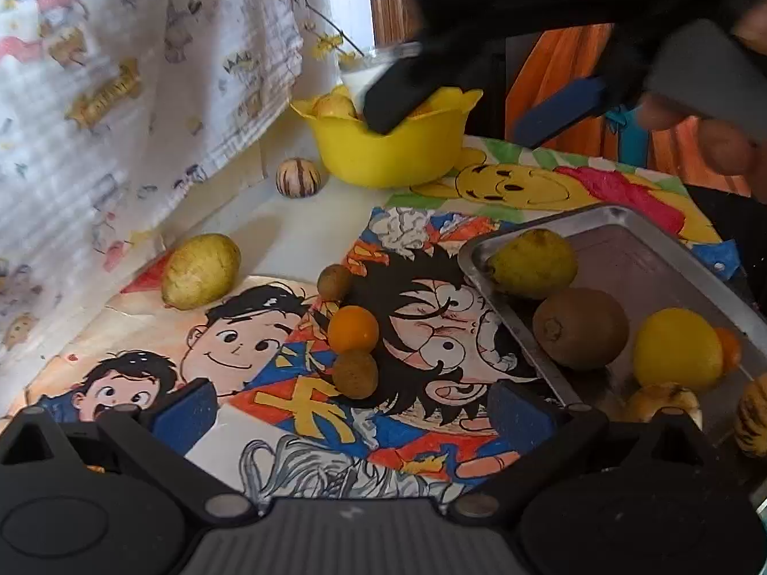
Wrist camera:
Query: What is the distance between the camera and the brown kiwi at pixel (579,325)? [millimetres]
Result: Maybe 218 millimetres.
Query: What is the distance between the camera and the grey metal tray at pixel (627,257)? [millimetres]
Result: Maybe 319 millimetres.
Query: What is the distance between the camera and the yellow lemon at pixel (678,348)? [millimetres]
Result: Maybe 184 millimetres.
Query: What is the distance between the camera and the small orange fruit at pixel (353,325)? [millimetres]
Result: Maybe 262 millimetres.
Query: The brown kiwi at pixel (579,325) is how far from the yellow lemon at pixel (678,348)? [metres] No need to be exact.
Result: Roughly 0.06 metres in a straight line.
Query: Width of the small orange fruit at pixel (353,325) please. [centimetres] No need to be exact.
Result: That'd be about 3 centimetres.
